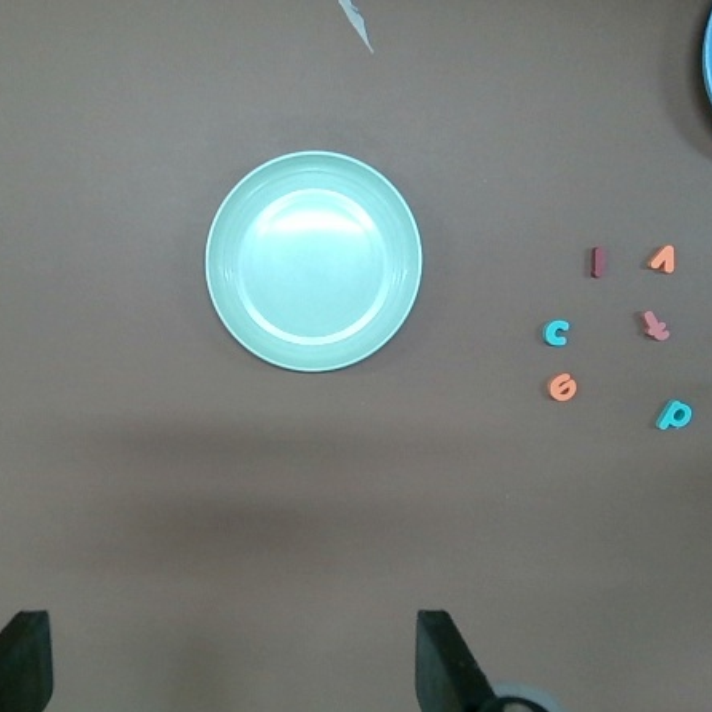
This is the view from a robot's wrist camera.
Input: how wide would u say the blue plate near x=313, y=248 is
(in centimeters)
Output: I'd put it at 19.5 cm.
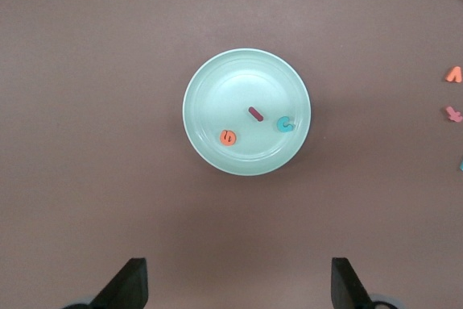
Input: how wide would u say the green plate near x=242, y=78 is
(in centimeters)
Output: I'd put it at 19.5 cm.
